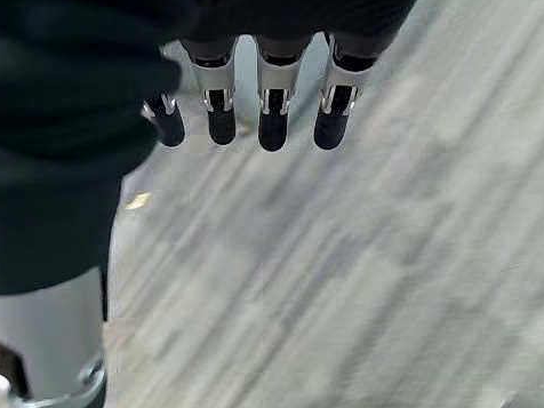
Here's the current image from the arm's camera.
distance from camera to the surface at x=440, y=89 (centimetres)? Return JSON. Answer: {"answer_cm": 66.0}
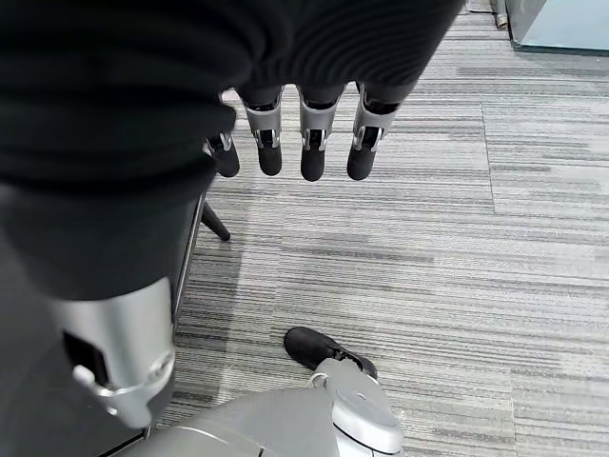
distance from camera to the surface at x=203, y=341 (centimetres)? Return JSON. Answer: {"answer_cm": 62.5}
